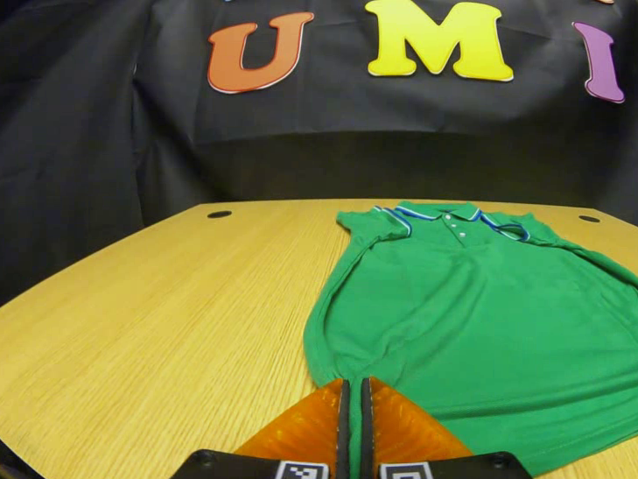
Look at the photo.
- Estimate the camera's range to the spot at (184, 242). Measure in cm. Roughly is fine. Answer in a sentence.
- The estimated depth of the spot at (184, 242) from the camera is 44 centimetres.
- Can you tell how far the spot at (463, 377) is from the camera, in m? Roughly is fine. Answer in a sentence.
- The depth of the spot at (463, 377) is 0.13 metres.
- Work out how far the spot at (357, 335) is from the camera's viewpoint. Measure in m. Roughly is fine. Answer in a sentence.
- The distance between the lens and the spot at (357, 335) is 0.19 metres.
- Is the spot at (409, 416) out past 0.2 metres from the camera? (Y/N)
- N.
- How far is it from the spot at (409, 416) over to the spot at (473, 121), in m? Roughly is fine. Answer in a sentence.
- As the crow flies, the spot at (409, 416) to the spot at (473, 121) is 0.66 metres.
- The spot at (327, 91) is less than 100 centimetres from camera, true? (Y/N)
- Y.
